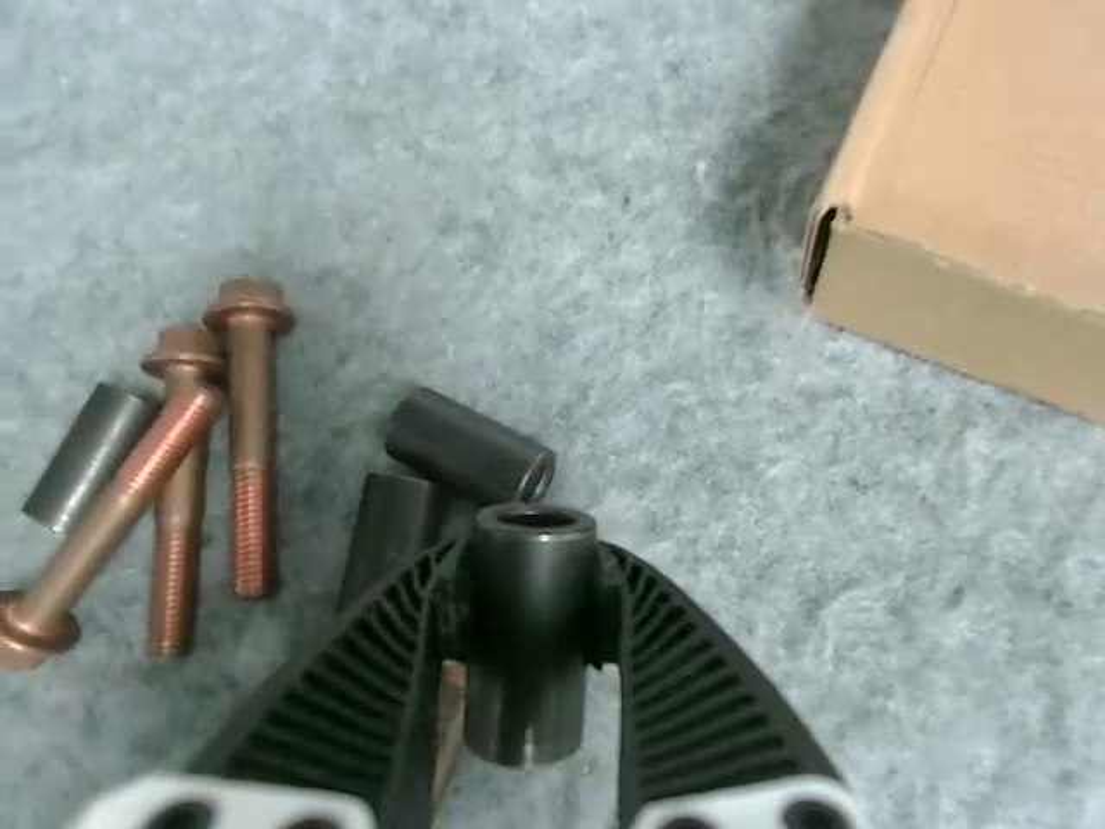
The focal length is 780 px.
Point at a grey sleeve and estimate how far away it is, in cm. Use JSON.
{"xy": [87, 456], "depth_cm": 17.2}
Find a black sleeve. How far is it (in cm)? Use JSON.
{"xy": [527, 641], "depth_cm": 11.4}
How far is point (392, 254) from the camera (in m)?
0.192
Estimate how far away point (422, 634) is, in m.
0.100
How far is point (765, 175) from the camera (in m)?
0.184
